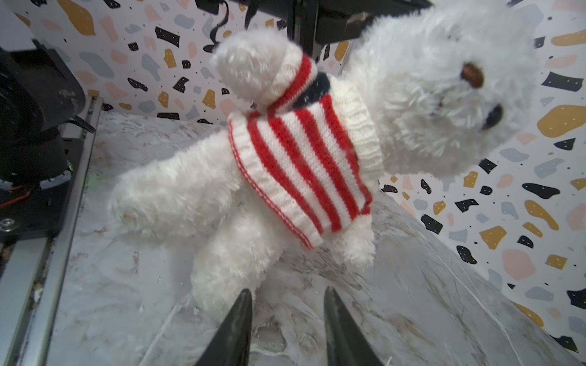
If you stood behind the camera looking the way it points, which hand would be on the side of the dark eye: right or left?

right

I want to add a text label beside the teddy bear on its side facing the gripper. Should it go to the left or right of the teddy bear?

left

If this photo were flipped horizontally, which side would the teddy bear be on, left or right?

left

Moving the dark eye which way, left or right, would make it less off-centre in the picture?

left

